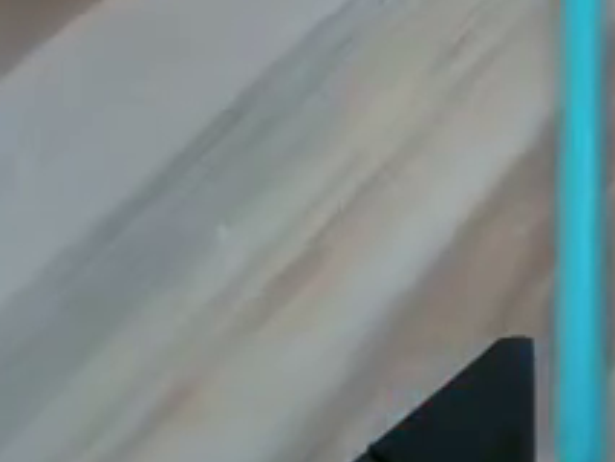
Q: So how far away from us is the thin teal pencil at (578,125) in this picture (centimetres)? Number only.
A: 15.7
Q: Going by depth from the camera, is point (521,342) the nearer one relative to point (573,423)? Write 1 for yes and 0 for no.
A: 1
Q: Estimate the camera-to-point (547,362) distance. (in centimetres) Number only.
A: 14.0
